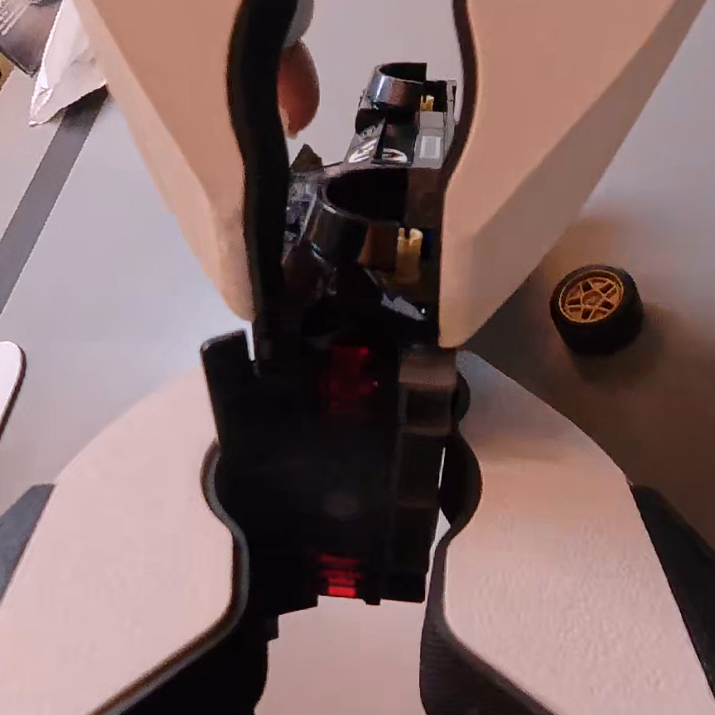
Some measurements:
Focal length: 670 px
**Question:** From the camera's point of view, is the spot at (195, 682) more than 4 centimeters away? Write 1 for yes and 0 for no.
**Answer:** 1

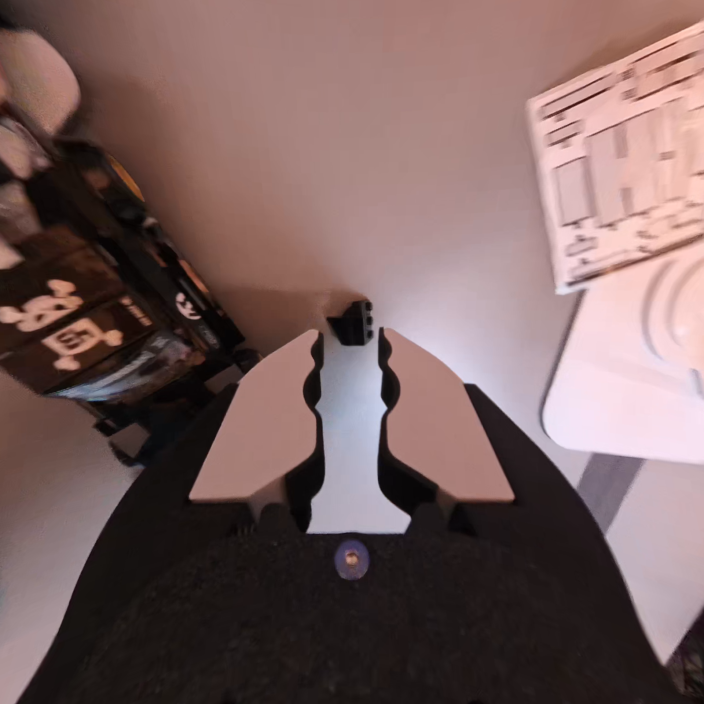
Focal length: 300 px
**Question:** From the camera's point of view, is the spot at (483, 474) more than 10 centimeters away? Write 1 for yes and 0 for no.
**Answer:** 0

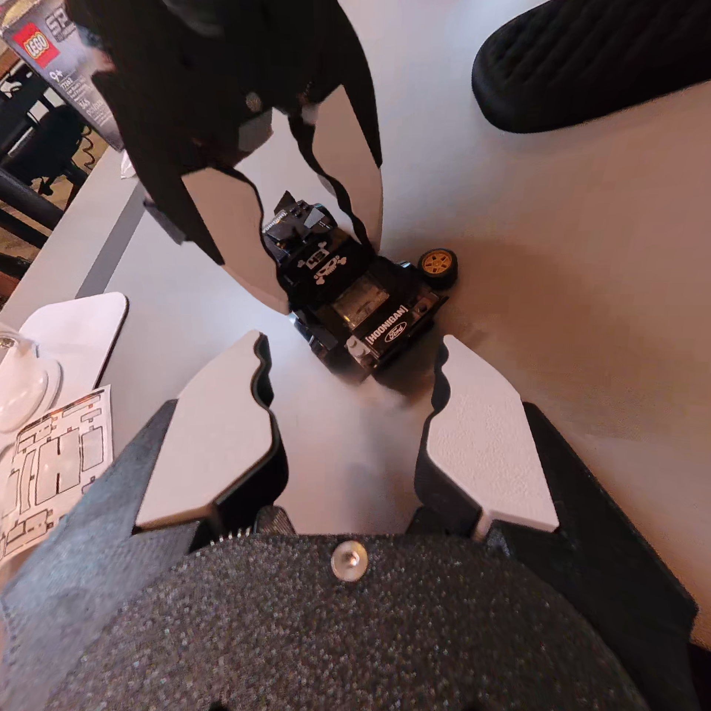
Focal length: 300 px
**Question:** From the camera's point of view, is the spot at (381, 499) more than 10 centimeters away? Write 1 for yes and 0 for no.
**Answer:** 1

